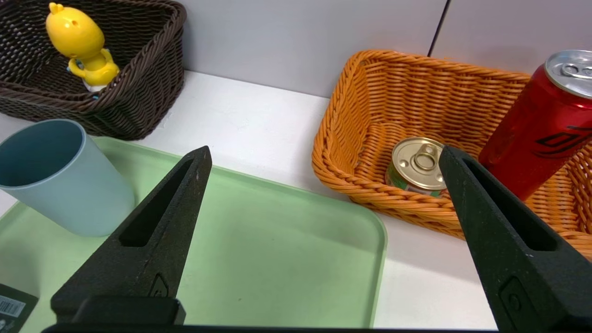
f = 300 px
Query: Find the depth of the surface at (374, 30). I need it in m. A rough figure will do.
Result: It's 0.33 m away.
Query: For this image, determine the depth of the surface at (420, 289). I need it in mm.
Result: I'd estimate 269 mm.
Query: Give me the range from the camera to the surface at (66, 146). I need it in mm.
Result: 274 mm from the camera.
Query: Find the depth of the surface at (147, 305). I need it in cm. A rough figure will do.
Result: The camera is 6 cm from the surface at (147, 305).
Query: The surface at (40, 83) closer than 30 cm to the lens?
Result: nope
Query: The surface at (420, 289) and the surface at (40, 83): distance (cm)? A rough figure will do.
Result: Close to 58 cm.
